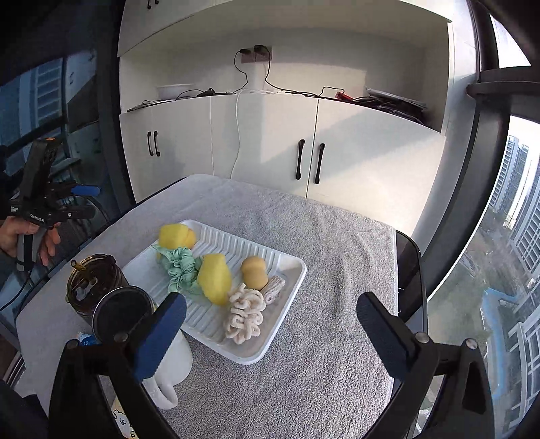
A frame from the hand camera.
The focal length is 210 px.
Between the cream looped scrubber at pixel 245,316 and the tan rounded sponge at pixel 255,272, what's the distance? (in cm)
8.7 cm
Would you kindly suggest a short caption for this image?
Gripper above a tray of assorted items
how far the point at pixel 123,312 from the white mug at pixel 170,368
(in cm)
7.7 cm
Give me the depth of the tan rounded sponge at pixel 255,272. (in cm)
31.2 cm
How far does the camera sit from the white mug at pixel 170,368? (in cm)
16.7 cm
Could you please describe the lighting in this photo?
Bright daylight with some shadows
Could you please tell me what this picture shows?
A dark gripper reaches over a grey tabletop holding a white tray of yellow, green, tan and cream items, with a white mug nearby, white cabinets behind and tall buildings visible through the window.
